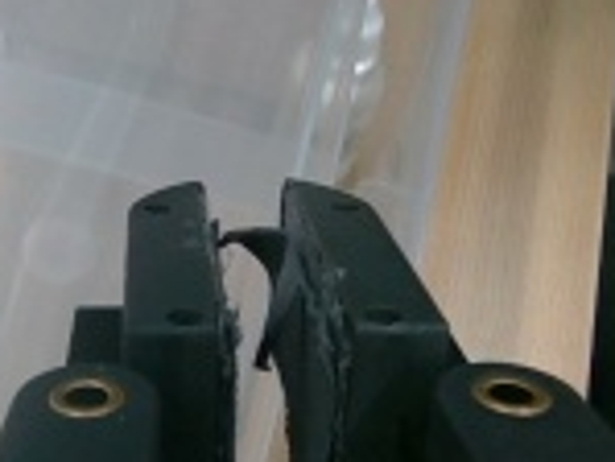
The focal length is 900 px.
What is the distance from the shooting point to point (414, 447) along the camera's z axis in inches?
3.23

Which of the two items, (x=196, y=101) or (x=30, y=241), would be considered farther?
(x=196, y=101)

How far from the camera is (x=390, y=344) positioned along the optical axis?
81 millimetres

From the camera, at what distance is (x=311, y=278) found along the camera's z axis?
9.7 centimetres

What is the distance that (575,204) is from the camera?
0.34 m

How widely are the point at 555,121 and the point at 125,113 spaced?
0.534 feet

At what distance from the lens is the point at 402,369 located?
8.2 centimetres

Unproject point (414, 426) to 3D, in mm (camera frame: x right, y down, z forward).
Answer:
(9, 18, 82)

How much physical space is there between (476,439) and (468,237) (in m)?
0.26

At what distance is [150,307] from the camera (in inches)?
3.45

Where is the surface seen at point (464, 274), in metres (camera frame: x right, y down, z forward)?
(0.052, 0.015, 0.319)

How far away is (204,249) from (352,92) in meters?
0.25

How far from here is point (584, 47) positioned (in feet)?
1.25

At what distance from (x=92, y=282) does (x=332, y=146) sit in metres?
0.10

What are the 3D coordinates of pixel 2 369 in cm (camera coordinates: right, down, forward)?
(-9.7, 4.4, 27.4)

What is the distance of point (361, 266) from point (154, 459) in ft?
0.11

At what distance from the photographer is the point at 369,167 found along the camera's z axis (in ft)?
1.08

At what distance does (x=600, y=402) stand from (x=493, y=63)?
0.14m

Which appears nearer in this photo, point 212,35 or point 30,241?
point 30,241

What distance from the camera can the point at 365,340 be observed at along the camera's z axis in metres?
0.08
